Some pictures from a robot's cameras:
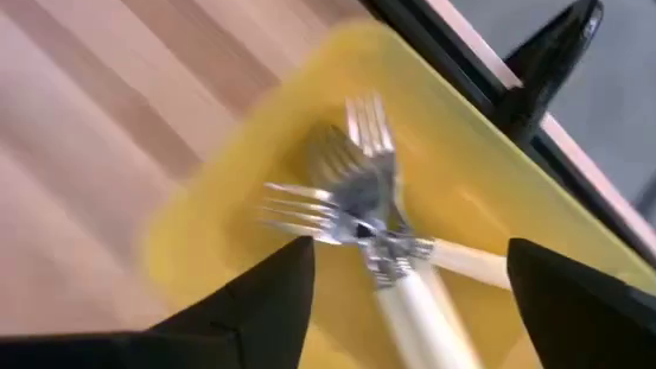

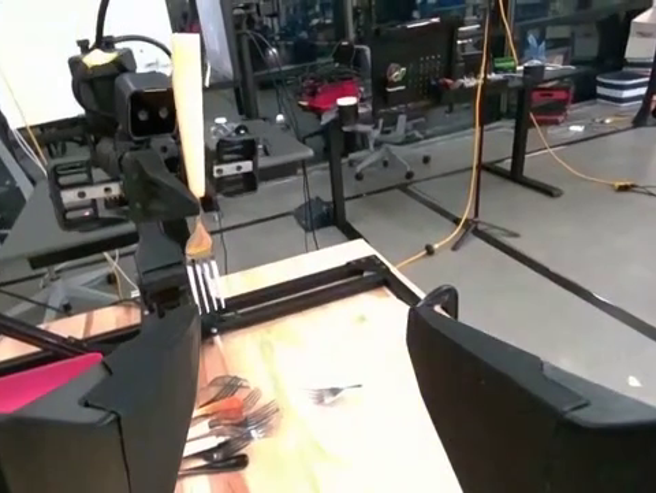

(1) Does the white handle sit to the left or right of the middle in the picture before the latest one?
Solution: right
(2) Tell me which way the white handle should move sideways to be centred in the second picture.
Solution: right
